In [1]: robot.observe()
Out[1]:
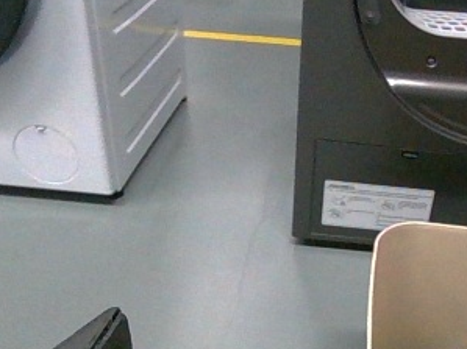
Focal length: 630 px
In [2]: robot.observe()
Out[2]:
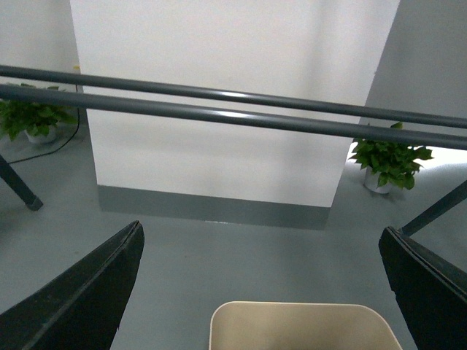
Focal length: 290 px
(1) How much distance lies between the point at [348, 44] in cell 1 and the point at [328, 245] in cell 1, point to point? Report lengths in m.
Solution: 0.350 m.
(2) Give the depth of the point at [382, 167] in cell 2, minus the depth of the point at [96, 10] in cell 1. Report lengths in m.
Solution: 0.422 m.
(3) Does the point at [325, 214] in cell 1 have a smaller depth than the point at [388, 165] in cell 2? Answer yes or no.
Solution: Yes.
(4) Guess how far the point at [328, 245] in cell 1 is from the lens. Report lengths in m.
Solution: 1.041 m.
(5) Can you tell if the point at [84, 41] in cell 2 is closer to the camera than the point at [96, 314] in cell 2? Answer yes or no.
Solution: No.
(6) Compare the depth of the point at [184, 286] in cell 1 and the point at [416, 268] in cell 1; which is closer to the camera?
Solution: The point at [416, 268] in cell 1.
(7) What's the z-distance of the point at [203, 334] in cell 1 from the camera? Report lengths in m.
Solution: 0.860 m.
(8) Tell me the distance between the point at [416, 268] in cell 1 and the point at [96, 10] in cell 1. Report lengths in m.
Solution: 0.639 m.
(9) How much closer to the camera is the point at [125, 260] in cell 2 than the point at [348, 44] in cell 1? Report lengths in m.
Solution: 0.776 m.
